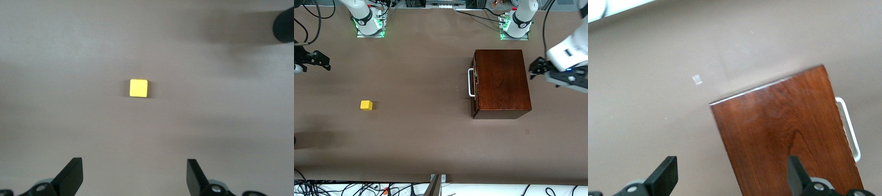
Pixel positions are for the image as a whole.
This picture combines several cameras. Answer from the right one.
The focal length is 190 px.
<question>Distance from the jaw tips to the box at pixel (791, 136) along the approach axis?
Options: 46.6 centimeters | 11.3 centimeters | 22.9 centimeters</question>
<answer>22.9 centimeters</answer>
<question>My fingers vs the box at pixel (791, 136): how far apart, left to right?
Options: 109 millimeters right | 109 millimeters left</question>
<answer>109 millimeters right</answer>
